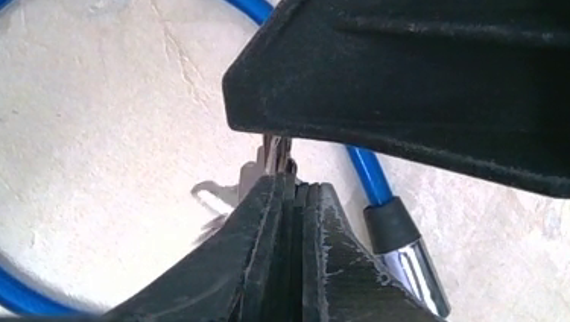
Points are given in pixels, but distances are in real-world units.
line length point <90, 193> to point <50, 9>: 9 cm
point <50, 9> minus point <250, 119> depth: 16 cm
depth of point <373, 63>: 12 cm
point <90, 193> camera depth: 30 cm
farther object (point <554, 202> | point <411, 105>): Point <554, 202>
